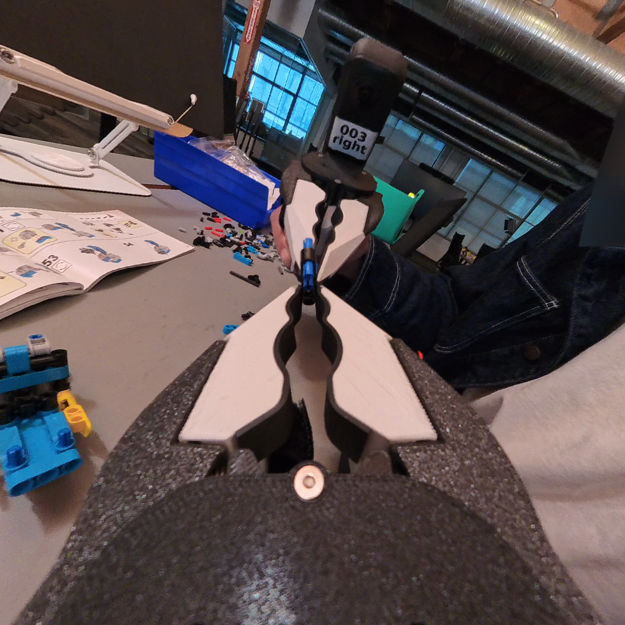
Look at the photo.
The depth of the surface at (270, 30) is 179.7 in.
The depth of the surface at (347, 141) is 9.4 in.
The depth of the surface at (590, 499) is 8.3 in.
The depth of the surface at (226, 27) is 182.8 in.
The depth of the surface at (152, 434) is 2.5 in.
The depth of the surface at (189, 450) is 2.4 in.
